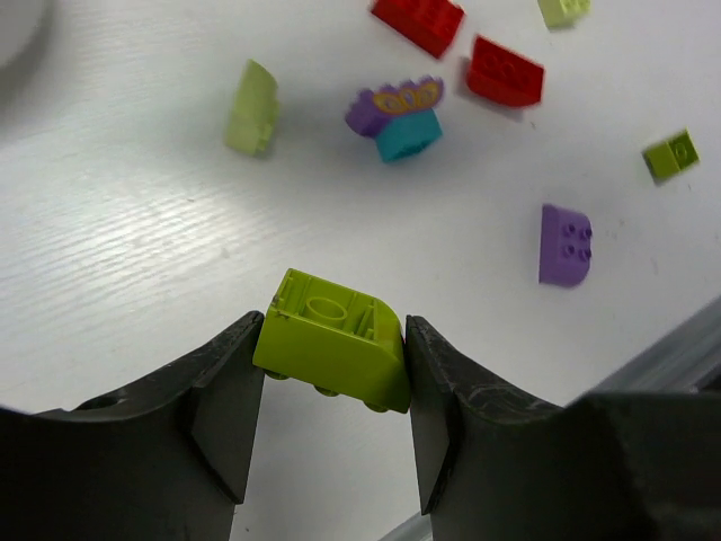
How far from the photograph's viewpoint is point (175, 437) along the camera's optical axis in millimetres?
71

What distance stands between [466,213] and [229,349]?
25.5cm

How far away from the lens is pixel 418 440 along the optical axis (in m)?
0.11

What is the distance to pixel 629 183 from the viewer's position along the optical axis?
0.39m

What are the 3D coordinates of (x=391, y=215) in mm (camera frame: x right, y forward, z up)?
(27, 305, 40)

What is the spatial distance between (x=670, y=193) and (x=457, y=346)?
27.2 cm

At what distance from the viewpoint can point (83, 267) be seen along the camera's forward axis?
238 millimetres

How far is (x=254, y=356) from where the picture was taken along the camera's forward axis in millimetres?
121

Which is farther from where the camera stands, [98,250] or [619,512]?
[98,250]

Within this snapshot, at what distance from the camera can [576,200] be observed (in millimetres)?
365

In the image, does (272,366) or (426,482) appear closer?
(426,482)

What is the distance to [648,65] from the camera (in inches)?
16.33

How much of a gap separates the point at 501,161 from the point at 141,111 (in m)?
0.26

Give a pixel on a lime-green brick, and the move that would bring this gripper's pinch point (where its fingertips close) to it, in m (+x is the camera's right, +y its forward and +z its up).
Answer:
(332, 344), offset (0.000, -0.031, -0.002)

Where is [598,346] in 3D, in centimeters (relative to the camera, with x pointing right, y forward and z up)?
(20.0, 35.6, -5.8)

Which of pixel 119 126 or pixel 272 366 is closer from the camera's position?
pixel 272 366

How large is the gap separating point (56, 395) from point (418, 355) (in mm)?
211

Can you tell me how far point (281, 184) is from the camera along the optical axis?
11.04 inches
